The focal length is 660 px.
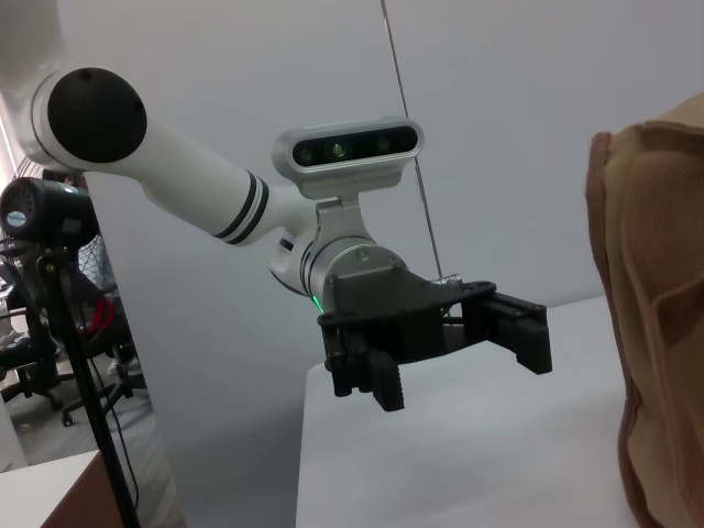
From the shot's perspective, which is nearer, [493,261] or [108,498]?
[493,261]

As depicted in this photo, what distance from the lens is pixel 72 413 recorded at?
394.9cm

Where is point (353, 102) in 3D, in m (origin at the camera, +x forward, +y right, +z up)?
(0.801, -0.007, 0.196)

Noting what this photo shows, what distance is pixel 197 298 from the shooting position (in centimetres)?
84.8

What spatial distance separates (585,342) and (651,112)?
1.067ft

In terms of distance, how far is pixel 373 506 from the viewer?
47.0 cm

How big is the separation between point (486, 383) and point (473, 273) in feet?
0.739

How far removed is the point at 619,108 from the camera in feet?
2.732

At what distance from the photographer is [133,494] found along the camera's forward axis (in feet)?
8.268

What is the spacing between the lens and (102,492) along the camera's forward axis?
136.4 centimetres

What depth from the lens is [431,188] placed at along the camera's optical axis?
82.8 cm

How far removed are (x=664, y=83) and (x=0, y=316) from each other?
4449mm

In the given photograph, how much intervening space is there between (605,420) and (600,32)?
508 millimetres

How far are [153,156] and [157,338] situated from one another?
41.3 centimetres

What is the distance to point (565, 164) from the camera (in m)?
0.838

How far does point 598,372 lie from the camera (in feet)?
2.042

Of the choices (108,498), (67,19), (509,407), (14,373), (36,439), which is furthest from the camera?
(14,373)

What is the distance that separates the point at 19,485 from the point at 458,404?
103.4 cm

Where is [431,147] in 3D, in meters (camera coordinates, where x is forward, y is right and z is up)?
(0.819, 0.089, 0.145)

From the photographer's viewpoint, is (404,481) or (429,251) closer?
(404,481)

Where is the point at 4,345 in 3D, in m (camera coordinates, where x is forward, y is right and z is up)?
(4.339, -2.286, -0.519)

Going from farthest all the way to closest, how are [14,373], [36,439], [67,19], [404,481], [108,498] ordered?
[14,373] → [36,439] → [108,498] → [67,19] → [404,481]

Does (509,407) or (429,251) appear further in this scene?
(429,251)
